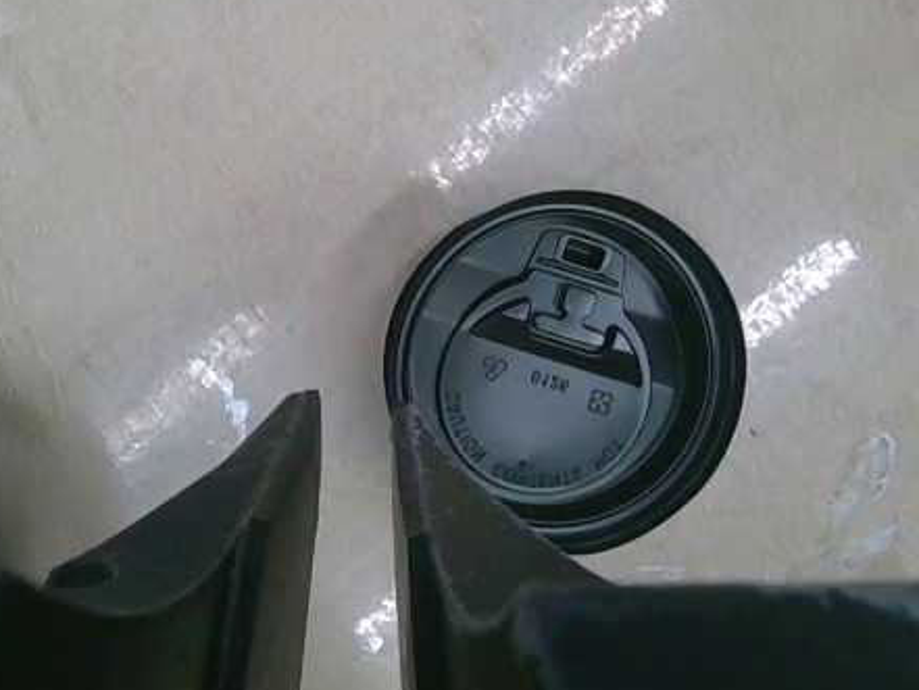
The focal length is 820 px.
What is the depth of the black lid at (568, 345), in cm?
21.3
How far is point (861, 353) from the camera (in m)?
0.24
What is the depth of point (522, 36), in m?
0.23
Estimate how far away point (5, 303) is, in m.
0.23
